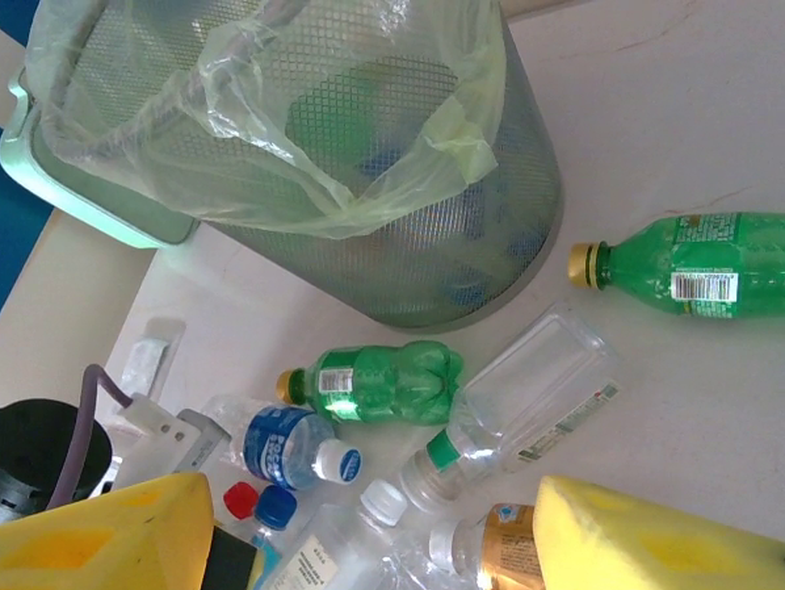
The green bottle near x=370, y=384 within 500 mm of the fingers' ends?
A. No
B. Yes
B. Yes

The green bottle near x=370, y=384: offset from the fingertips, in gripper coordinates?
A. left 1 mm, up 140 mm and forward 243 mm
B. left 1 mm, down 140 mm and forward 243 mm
B. left 1 mm, down 140 mm and forward 243 mm

